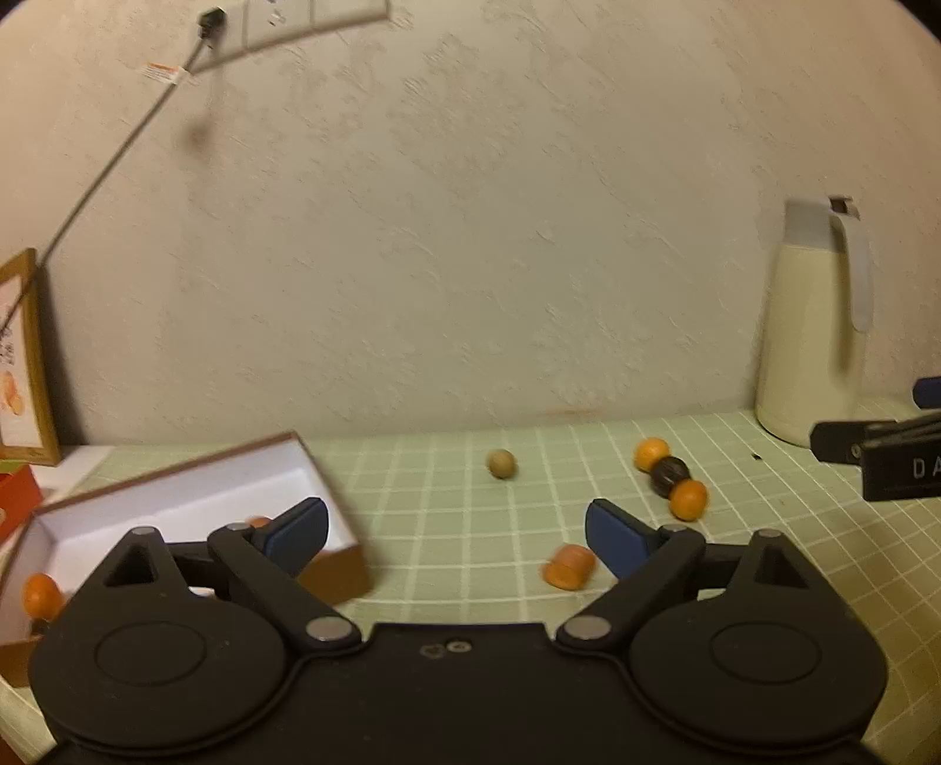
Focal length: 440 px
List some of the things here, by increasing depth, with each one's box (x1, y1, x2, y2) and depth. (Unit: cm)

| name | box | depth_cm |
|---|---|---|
| orange-brown cup | [542, 544, 596, 591] | 25.5 |
| orange fruit | [669, 479, 709, 521] | 30.1 |
| dark brown ball | [650, 455, 691, 498] | 33.7 |
| white cardboard box | [0, 433, 371, 686] | 34.9 |
| orange fruit | [633, 437, 670, 473] | 36.9 |

